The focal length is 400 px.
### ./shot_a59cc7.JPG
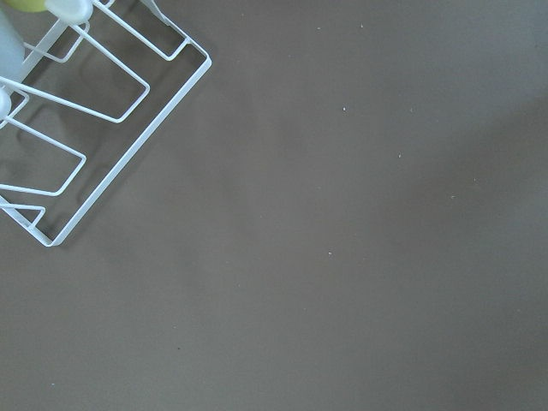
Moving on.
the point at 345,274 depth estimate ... 36.2 cm
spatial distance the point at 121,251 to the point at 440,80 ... 33.1 cm
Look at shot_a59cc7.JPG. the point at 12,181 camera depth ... 37.3 cm
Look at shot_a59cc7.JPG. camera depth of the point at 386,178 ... 36.1 cm
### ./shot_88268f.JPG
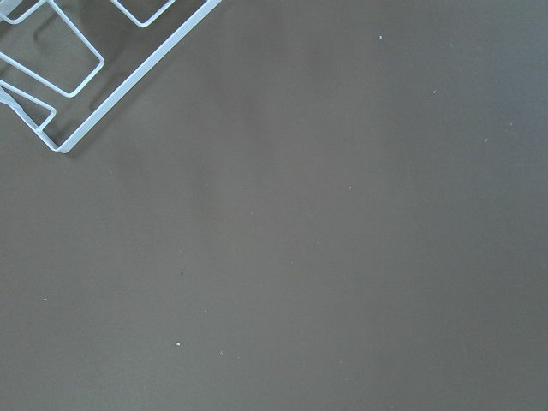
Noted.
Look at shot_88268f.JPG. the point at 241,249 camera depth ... 34.5 cm
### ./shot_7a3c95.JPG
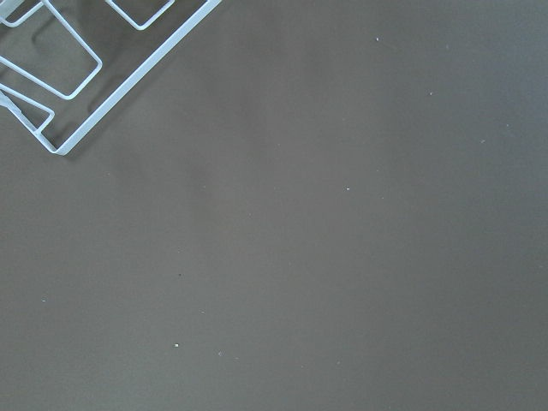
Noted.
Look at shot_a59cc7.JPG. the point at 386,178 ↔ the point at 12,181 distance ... 34.8 cm
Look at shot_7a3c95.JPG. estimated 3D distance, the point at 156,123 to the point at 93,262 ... 13.4 cm
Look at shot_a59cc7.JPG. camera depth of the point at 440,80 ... 36.0 cm
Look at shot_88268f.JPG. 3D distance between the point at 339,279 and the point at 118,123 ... 23.6 cm
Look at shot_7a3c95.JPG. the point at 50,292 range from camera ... 35.1 cm
